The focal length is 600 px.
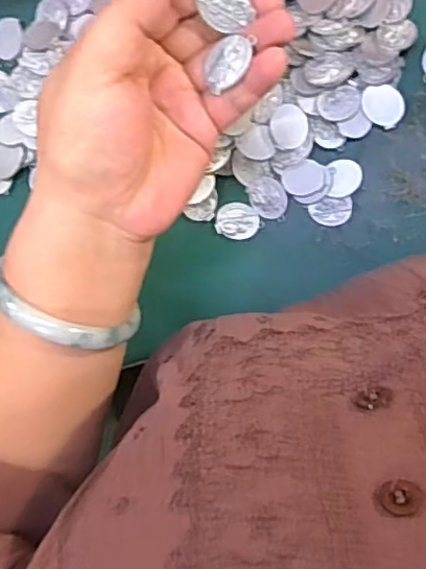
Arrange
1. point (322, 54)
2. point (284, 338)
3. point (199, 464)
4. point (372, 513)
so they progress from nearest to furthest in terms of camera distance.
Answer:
point (372, 513)
point (199, 464)
point (284, 338)
point (322, 54)

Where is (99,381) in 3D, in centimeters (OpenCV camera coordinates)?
(-5.4, 4.7, 29.6)

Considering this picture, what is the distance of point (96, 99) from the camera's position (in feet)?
0.758

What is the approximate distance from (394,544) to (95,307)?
6.24 inches

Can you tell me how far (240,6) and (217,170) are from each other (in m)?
0.114

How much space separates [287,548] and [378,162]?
237mm

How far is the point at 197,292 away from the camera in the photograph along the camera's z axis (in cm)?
36.7

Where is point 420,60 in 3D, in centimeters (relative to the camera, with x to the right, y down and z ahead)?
(11.9, -12.9, 33.4)

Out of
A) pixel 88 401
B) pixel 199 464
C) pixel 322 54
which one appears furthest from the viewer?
pixel 322 54

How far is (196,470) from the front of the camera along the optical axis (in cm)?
20.4

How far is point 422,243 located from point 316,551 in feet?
0.700

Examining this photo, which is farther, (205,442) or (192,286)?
(192,286)

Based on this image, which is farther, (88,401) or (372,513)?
(88,401)

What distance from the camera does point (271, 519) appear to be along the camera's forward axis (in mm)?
184

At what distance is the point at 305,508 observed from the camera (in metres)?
0.184

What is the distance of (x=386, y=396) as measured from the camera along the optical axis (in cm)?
20.4

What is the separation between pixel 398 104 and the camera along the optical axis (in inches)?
13.09

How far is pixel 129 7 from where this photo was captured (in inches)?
9.25

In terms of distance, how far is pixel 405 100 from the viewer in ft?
1.113

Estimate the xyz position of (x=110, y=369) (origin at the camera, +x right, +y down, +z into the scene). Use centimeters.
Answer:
(-4.9, 4.1, 30.0)

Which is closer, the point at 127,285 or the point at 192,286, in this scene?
the point at 127,285

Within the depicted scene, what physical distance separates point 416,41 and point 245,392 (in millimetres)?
232

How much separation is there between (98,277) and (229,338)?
62 mm
